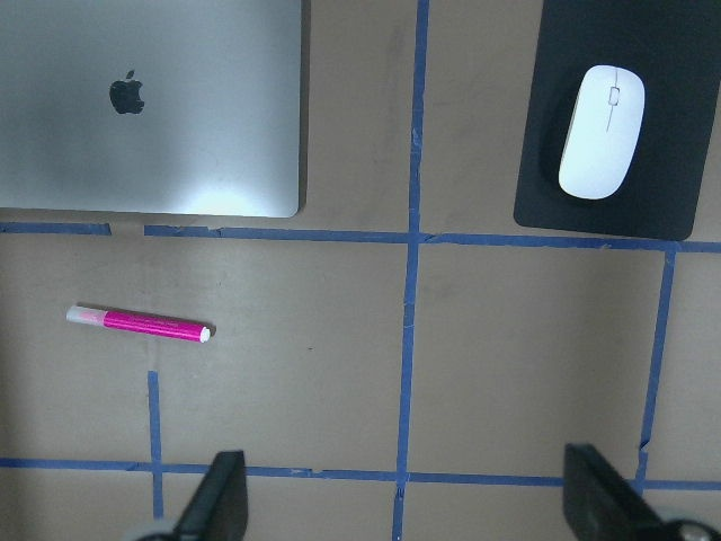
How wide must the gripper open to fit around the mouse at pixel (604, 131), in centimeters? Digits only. 6.0
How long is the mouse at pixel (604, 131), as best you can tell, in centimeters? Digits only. 11.3
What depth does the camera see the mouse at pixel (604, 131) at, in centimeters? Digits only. 44.1
